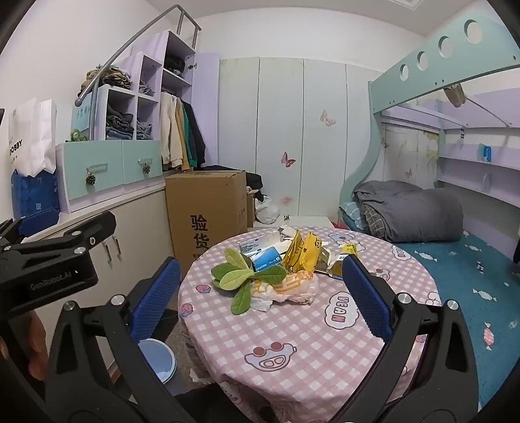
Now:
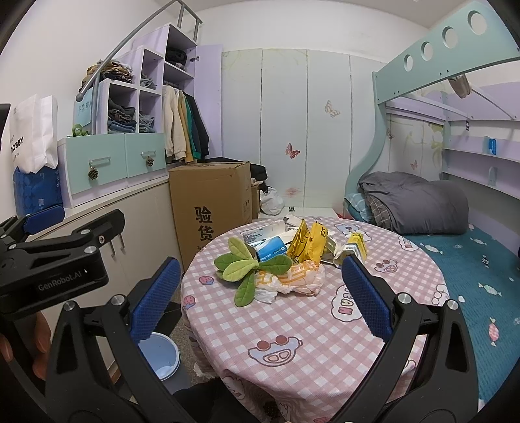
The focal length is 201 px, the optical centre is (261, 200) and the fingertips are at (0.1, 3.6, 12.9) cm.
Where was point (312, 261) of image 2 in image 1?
[306, 271]
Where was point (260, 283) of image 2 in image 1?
[256, 292]
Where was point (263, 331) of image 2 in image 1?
[258, 337]
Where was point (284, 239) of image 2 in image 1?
[279, 250]
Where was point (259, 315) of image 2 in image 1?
[255, 323]
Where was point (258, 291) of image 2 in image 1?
[254, 299]
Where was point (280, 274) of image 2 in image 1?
[275, 283]
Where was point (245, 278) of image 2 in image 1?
[241, 287]
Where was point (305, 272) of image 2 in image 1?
[299, 281]
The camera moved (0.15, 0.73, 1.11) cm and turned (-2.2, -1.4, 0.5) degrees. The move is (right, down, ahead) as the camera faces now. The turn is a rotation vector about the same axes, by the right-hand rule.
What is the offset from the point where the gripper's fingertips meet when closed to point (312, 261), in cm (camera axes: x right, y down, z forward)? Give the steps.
Match in image 1: (306, 271)
Lens distortion: small
Without the rotation = (306, 271) rotated by (2.2, 1.4, -0.5) degrees = (311, 262)
Disparity in x = 311 − 312 = -1 px, too small to triangulate
Depth by eye ≈ 30.7 cm
Right of the camera ≈ 8.2 cm
Down from the camera ≈ 9.8 cm
From the fingertips = (right, down, depth) − fingertips = (8.2, 9.8, 30.7) − (0.1, 3.6, 12.9) = (8.1, 6.2, 17.8) cm
If I closed now, would that point be between the fingertips? no
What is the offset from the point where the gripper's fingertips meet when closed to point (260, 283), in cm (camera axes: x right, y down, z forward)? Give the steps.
Match in image 1: (256, 292)
Lens distortion: small
Without the rotation = (256, 292) rotated by (2.2, 1.4, -0.5) degrees = (262, 283)
Disparity in x = 262 − 260 = 2 px, too small to triangulate
Depth by eye ≈ 30.2 cm
Right of the camera ≈ -0.2 cm
Down from the camera ≈ 13.3 cm
From the fingertips = (right, down, depth) − fingertips = (-0.2, 13.3, 30.2) − (0.1, 3.6, 12.9) = (-0.3, 9.7, 17.3) cm
If I closed now, would that point be between the fingertips? no
